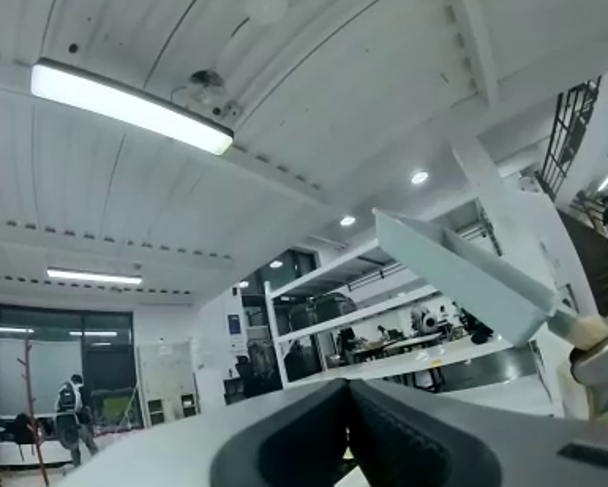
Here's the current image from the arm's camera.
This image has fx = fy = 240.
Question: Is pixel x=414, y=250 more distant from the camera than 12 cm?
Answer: yes

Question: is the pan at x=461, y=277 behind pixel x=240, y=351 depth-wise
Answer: no

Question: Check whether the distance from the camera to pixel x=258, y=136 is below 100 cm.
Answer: no

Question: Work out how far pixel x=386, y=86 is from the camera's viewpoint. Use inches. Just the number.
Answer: 62.5

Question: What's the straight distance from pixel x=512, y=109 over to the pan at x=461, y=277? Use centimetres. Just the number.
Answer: 239.9

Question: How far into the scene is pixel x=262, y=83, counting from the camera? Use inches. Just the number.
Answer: 57.8

